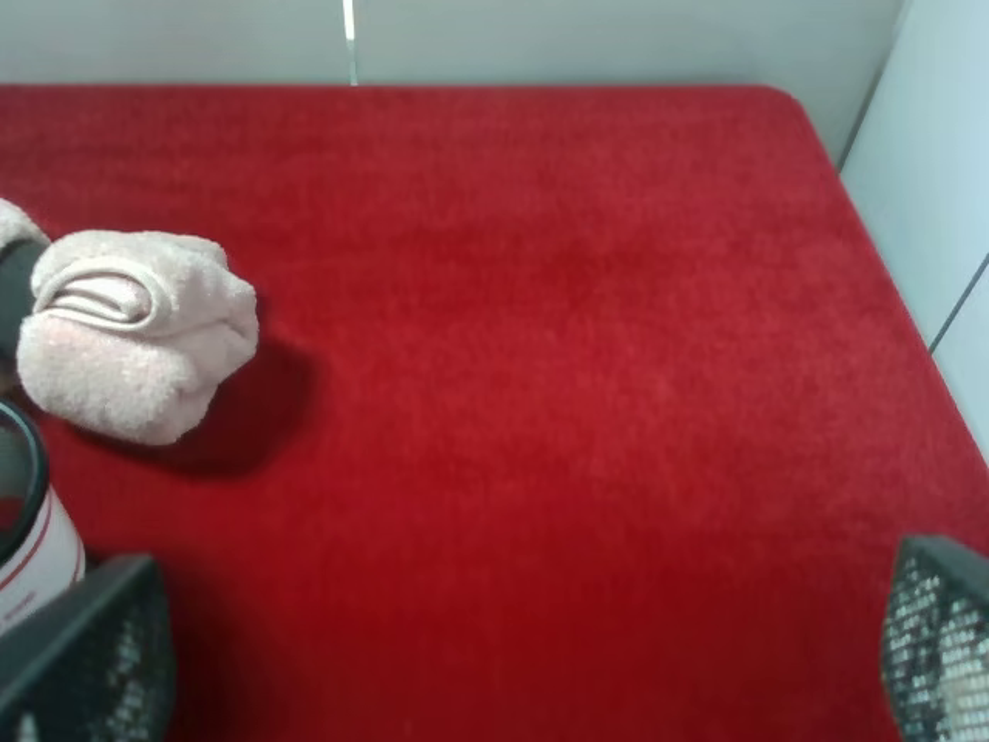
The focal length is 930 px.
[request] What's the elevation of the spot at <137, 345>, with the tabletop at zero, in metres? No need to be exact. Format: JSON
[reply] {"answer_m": 0.06}
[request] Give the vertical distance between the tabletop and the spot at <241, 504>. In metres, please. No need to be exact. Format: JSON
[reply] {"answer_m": 0.00}
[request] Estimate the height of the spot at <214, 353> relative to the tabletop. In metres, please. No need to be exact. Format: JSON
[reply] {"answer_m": 0.04}
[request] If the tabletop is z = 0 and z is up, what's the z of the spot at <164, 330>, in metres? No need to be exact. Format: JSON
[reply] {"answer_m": 0.07}
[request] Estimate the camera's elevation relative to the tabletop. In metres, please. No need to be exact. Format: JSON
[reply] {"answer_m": 0.37}
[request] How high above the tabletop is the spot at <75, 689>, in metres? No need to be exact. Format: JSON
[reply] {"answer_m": 0.28}
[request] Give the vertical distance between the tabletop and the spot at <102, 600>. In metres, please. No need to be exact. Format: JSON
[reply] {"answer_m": 0.28}
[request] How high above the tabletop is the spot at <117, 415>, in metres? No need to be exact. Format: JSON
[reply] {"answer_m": 0.04}
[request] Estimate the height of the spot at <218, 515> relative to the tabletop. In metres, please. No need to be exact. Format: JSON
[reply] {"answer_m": 0.00}
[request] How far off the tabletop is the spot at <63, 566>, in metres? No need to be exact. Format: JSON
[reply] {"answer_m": 0.05}
